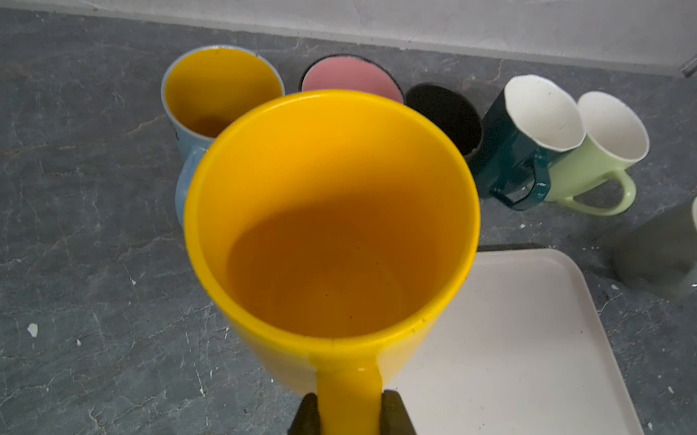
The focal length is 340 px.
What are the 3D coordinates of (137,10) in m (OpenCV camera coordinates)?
(-0.259, -0.238, 0.430)

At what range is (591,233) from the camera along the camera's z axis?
0.42m

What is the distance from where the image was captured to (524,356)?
33.3 cm

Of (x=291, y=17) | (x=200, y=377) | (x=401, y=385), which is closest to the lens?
(x=200, y=377)

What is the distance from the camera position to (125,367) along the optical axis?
0.27m

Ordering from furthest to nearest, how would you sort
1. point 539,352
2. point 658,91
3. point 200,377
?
point 658,91 > point 539,352 > point 200,377

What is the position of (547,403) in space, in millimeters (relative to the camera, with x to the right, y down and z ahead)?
(187, 163, 319)

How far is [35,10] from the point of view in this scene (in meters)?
0.40

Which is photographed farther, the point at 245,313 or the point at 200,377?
the point at 200,377

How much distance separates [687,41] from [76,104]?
36.38 inches

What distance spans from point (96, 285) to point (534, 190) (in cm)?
38.0

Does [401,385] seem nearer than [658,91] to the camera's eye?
Yes

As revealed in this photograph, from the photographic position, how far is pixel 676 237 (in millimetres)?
330

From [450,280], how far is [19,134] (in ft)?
1.38

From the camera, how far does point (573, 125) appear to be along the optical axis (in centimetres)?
33.0

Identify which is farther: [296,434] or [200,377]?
[200,377]

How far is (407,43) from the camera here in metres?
0.51

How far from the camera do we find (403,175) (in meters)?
0.12

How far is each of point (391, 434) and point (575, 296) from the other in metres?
0.39

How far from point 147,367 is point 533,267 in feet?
1.25

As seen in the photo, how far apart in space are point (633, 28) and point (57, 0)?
825 millimetres

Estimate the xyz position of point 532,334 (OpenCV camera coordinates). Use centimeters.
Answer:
(18.6, 11.1, 34.4)

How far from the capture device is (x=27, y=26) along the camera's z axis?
375 millimetres
